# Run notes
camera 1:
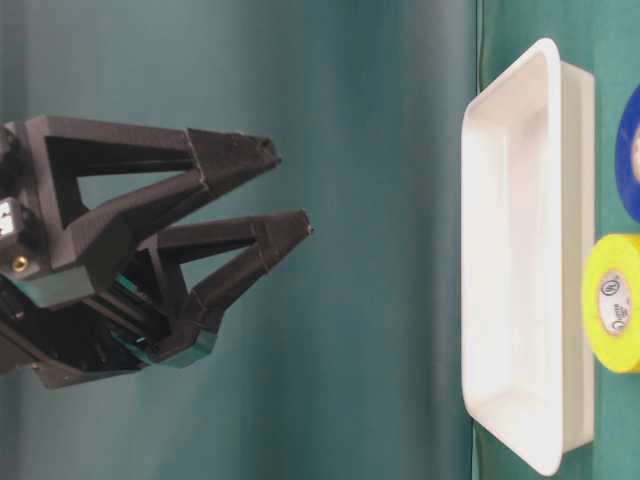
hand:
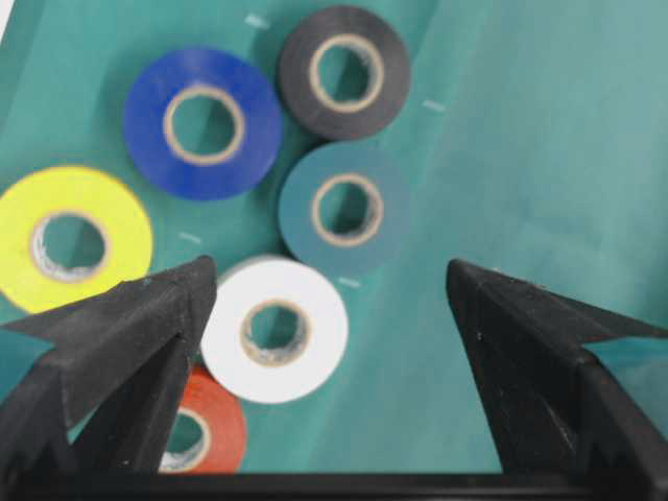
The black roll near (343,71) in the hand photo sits 355 millimetres from the camera.
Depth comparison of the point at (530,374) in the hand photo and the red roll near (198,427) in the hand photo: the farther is the red roll near (198,427) in the hand photo.
